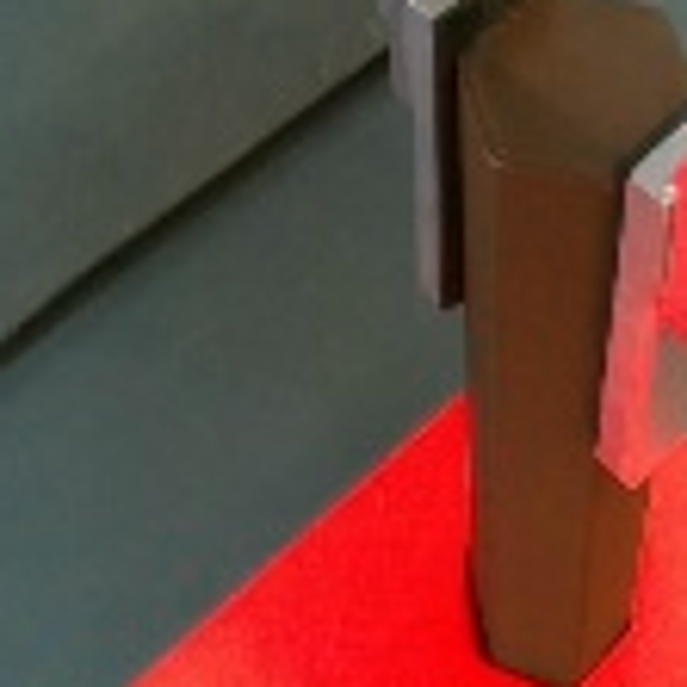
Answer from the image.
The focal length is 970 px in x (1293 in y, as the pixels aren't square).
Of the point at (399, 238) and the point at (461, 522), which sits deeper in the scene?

The point at (399, 238).

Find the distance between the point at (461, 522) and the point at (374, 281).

111 mm.

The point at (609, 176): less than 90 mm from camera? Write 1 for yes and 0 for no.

0

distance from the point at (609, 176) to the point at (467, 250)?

29 mm.

